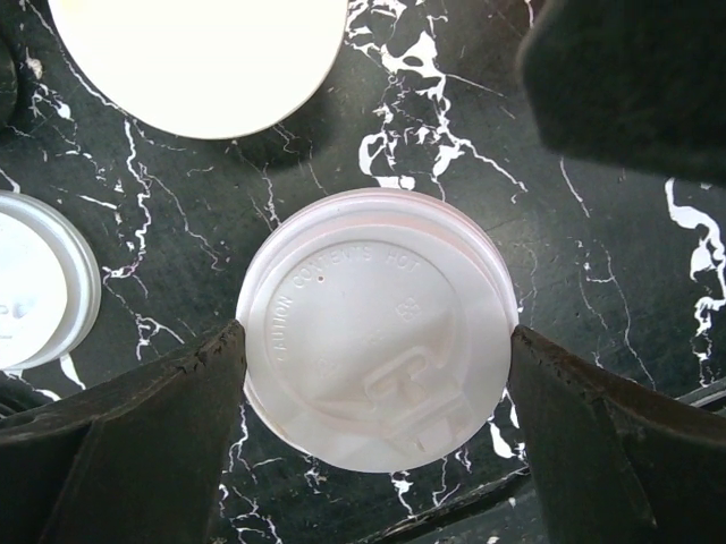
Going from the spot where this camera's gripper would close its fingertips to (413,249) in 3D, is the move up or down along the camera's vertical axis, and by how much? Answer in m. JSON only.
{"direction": "up", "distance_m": 0.025}

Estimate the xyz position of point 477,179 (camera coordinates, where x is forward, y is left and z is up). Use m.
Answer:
(0.256, -0.060, 0.049)

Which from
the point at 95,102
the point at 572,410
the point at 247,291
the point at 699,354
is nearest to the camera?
the point at 572,410

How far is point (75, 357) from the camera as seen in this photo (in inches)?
10.31

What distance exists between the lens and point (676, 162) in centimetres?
4.0

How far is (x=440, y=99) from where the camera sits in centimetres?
24.7

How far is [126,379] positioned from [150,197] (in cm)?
17.1

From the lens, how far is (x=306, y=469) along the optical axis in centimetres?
28.3

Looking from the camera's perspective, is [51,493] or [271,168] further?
[271,168]

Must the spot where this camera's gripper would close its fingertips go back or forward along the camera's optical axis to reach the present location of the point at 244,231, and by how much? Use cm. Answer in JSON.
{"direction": "forward", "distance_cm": 10.5}

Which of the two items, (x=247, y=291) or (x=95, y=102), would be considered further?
(x=95, y=102)

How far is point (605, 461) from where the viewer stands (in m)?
0.082

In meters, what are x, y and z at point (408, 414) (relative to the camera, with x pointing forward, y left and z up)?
(0.146, -0.014, -0.043)

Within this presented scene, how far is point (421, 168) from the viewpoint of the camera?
0.831 ft

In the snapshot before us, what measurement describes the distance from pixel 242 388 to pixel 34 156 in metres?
0.180

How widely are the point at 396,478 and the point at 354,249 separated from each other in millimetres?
202

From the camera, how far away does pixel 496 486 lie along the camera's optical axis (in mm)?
295

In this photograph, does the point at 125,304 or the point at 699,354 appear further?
the point at 699,354

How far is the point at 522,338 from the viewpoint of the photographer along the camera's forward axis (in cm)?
13.2

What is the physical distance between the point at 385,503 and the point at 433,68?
24.6 cm

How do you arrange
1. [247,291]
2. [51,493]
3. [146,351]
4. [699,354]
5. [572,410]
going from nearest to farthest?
[51,493] → [572,410] → [247,291] → [146,351] → [699,354]

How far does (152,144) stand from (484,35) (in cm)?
17.3

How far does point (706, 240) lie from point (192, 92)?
27.8 centimetres

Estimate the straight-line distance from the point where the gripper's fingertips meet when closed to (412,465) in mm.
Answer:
42

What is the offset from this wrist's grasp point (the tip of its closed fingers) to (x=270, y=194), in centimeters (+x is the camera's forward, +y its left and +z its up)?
(10.2, 5.0, 5.9)

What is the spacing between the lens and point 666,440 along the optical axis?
0.212 ft

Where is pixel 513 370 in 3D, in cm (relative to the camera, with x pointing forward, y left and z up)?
(13.9, -4.3, -2.8)
